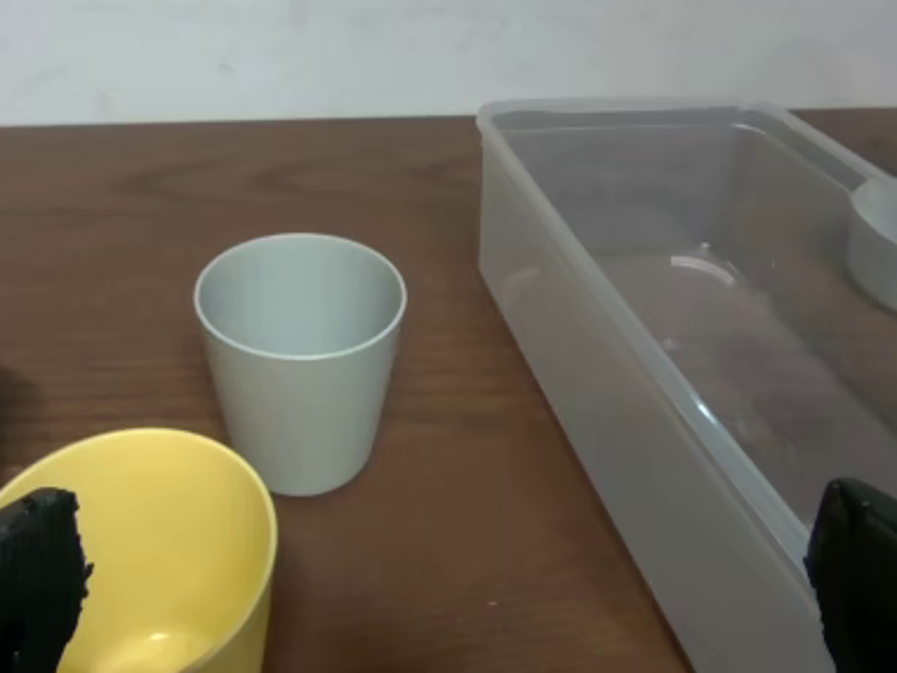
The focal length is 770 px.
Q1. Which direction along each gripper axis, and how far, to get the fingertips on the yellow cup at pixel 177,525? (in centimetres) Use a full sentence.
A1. Along the gripper's own axes, the yellow cup at pixel 177,525 is offset from the fingertips by 7.7cm left, 10.5cm down and 10.1cm forward.

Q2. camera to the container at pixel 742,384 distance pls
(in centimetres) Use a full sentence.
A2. Relative to the camera, the container at pixel 742,384 sits at a depth of 38.2cm.

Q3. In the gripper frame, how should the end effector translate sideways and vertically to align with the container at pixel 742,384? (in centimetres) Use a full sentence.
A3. Aligning the claw with the container at pixel 742,384 in the tool frame takes 15.6cm right and 15.5cm down.

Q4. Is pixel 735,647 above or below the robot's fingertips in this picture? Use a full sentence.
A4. In the picture, pixel 735,647 is below the robot's fingertips.

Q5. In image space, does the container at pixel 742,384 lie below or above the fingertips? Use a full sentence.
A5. The container at pixel 742,384 appears above the fingertips in the photo.

